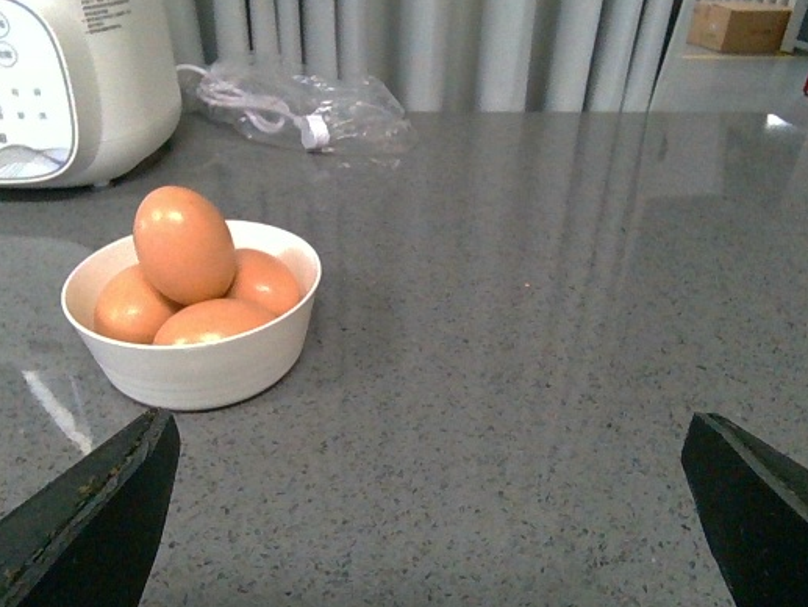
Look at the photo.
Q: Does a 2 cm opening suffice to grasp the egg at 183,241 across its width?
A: No
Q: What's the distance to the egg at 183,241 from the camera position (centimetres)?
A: 26.8 cm
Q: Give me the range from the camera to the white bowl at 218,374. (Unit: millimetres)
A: 258 mm
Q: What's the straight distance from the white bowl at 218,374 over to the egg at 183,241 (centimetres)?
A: 5.9 cm
